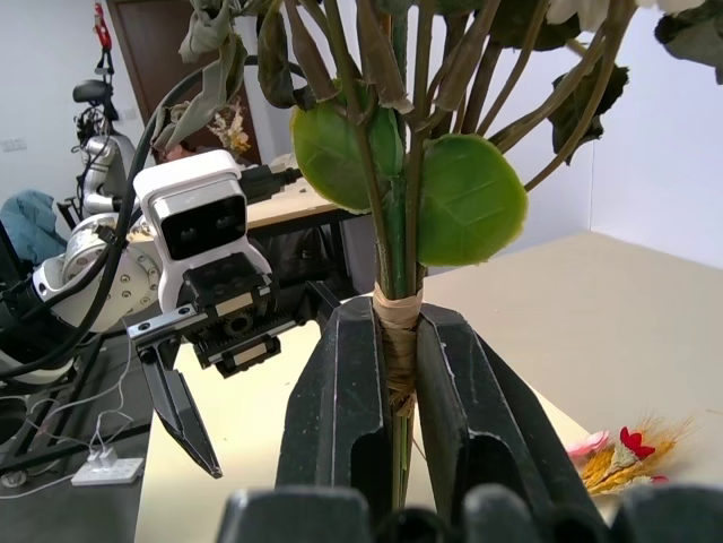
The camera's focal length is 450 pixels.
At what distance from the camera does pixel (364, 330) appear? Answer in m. 0.08 m
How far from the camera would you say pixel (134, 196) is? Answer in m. 0.22 m
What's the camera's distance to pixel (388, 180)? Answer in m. 0.08 m
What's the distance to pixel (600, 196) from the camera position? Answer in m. 0.76 m
